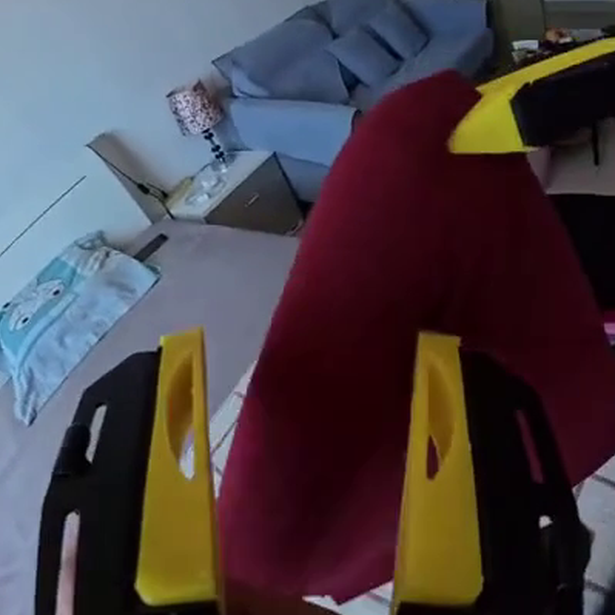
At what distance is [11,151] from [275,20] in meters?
1.993

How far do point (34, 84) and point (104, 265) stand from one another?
41.16 inches

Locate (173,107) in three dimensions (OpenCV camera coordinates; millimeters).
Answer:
(-740, -1137, 2217)

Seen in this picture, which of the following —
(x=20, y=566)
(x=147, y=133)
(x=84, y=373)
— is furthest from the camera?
(x=147, y=133)

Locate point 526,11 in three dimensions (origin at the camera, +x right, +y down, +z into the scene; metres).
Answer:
(1.827, -2.474, 2.858)

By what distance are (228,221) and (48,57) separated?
131.9 cm

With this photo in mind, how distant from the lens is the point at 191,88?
215.6 cm

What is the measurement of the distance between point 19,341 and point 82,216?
0.736m

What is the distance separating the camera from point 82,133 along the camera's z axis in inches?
78.05

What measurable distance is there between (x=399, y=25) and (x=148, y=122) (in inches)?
81.96

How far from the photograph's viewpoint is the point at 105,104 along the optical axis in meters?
2.036

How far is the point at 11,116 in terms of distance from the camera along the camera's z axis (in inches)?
66.96

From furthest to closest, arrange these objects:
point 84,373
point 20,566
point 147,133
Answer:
1. point 147,133
2. point 84,373
3. point 20,566

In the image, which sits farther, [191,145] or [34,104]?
[191,145]

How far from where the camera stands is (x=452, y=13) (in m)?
2.986

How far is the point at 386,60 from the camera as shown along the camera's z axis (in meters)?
2.768

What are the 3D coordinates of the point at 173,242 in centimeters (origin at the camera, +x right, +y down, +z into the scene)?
(-63.0, -31.1, 196.7)

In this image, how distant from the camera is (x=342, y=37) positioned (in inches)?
106.01

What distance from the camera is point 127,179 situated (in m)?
2.153

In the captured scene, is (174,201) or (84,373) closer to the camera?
(84,373)

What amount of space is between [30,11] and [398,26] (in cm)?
252.8

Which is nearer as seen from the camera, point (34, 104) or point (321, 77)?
point (34, 104)

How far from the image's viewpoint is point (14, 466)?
1317mm
